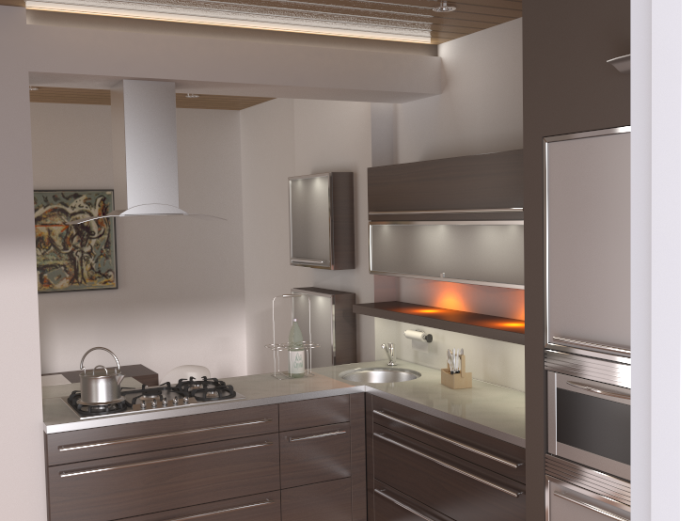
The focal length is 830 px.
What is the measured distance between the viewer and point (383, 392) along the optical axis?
416 centimetres

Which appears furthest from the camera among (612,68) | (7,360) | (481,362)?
(481,362)

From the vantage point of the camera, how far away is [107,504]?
3.69m

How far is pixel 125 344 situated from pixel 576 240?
184 inches

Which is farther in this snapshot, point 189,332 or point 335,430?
point 189,332

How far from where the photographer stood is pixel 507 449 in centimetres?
334

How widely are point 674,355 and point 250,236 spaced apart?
6589 millimetres

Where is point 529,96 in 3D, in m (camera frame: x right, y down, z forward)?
(0.67, -0.60, 3.08)

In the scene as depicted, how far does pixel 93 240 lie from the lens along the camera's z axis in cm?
655

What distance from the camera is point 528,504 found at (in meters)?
3.19

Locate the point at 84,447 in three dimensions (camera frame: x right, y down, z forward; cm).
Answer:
(-115, 81, 359)

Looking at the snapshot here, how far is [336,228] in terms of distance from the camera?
16.8ft

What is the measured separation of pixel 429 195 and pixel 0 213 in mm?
2001

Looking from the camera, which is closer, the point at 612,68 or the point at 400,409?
the point at 612,68

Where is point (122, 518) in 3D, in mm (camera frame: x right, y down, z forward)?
(-1017, 1168, 3730)

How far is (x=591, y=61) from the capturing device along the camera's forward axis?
9.23ft

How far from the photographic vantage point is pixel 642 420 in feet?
1.87

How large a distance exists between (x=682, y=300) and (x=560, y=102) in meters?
2.54

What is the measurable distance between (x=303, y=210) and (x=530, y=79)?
256 cm

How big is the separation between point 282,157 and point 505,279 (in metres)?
3.09

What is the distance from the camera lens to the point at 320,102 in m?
5.49

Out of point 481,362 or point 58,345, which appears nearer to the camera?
point 481,362

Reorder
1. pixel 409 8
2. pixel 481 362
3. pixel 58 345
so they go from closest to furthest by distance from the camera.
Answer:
pixel 409 8 < pixel 481 362 < pixel 58 345
